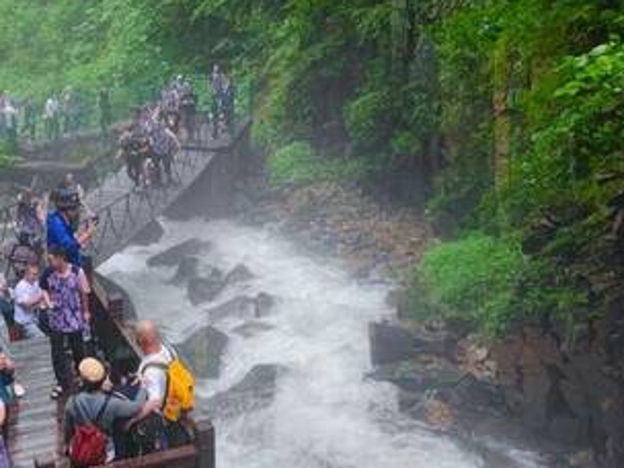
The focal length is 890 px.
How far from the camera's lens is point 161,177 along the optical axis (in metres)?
25.2

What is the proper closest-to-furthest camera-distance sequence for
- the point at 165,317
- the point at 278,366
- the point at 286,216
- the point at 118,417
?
1. the point at 118,417
2. the point at 278,366
3. the point at 165,317
4. the point at 286,216

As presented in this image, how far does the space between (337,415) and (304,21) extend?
33.0ft

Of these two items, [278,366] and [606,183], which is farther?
[278,366]

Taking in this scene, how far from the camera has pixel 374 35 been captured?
2187cm

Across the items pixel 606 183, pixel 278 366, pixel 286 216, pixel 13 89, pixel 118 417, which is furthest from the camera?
pixel 13 89

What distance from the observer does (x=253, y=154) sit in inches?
1192

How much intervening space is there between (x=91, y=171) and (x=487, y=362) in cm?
1870

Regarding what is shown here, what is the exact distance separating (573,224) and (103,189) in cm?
1501

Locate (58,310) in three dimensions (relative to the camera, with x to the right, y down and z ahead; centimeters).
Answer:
(-305, 94, 1051)

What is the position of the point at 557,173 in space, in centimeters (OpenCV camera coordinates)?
(332, -85, 1326)

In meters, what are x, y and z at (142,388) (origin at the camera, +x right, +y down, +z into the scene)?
(-1.51, 1.39, 7.90)

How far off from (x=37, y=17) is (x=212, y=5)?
1333 cm

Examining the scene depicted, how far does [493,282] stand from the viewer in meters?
15.9

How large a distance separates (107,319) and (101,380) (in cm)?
386

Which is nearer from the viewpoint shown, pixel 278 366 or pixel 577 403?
pixel 577 403

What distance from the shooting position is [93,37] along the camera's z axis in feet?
106

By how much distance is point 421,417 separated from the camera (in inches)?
636

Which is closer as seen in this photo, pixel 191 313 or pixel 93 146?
pixel 191 313

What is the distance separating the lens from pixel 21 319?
10831 mm

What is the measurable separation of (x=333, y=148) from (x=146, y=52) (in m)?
7.56

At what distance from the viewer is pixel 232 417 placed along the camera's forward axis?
16.6m

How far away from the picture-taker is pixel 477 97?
18586 millimetres
